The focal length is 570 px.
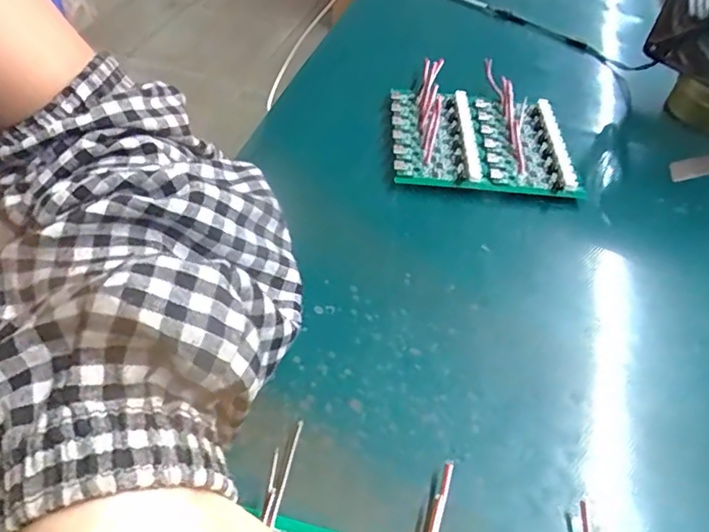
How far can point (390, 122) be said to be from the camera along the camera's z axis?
39.7 centimetres

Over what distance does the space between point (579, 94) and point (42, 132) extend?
376 mm

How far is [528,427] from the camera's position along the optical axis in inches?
10.46

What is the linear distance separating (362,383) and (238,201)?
10.5cm

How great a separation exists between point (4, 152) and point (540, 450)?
27.4 cm

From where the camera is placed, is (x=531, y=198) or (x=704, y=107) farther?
(x=704, y=107)

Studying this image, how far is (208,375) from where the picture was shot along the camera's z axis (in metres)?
0.180

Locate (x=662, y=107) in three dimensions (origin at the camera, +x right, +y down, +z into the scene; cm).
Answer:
(25.1, -12.9, 46.5)

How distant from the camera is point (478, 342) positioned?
0.973 feet

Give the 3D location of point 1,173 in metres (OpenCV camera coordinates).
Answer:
(-0.161, -0.042, 0.261)

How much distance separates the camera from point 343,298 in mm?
307

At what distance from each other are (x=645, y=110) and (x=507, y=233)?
23.0cm

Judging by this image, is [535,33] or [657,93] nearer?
[657,93]

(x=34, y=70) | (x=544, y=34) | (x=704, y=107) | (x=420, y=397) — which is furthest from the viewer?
(x=544, y=34)

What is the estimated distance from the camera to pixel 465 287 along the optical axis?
0.319 m

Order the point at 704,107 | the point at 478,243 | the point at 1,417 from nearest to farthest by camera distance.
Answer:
the point at 1,417
the point at 478,243
the point at 704,107

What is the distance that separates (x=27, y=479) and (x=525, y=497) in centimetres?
19.2

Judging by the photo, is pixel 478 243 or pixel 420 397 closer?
pixel 420 397

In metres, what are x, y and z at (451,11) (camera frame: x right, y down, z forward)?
(0.095, -0.249, 0.559)

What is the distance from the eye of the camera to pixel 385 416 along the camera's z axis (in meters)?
0.266

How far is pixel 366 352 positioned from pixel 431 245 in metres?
0.085

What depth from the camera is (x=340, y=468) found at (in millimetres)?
248

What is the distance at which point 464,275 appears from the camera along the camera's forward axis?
32.5 centimetres
